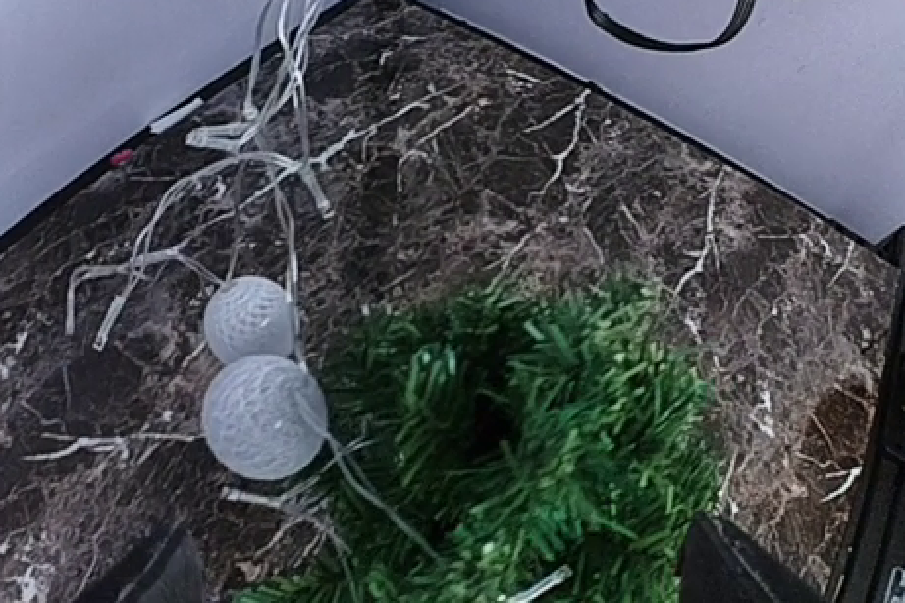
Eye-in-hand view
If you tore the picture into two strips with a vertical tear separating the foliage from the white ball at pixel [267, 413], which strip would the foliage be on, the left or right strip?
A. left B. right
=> B.
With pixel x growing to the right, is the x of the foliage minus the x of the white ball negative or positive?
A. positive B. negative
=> A.
